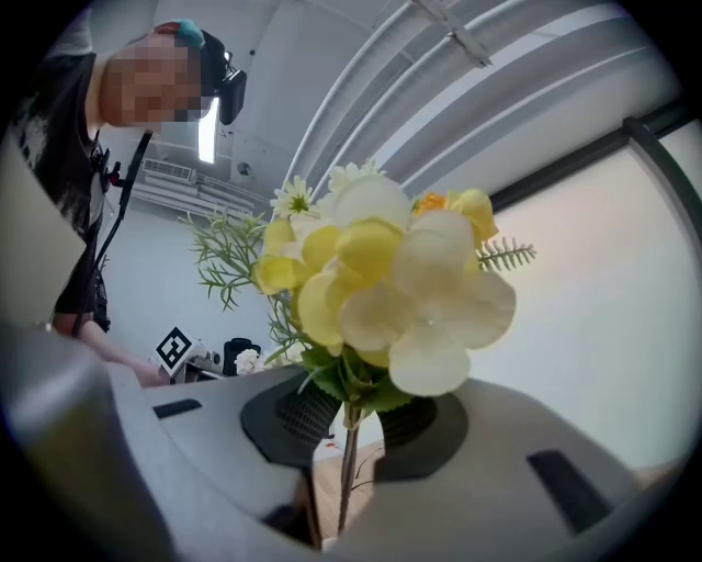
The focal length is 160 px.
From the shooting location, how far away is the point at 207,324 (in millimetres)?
1809

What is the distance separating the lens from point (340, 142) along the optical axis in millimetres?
689

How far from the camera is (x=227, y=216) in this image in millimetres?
1958

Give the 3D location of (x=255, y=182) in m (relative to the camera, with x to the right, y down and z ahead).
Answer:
(-1.520, -1.487, 2.149)

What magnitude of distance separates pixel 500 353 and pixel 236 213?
3.027 m

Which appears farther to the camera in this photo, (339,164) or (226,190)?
(226,190)

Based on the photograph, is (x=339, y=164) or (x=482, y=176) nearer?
(x=482, y=176)

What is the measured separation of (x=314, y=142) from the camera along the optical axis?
0.651 meters

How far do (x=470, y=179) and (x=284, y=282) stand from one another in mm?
850

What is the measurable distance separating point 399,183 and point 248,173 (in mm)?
1962

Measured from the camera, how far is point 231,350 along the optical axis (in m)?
1.799

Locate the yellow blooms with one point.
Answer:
(384, 287)

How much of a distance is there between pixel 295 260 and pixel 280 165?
2586 mm

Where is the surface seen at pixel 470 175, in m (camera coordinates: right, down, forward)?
(0.496, -0.438, 0.548)

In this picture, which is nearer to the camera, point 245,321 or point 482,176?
point 482,176

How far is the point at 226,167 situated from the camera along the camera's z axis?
1813mm

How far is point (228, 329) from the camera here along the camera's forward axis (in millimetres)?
1948

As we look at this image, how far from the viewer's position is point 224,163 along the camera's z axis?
5.701 ft
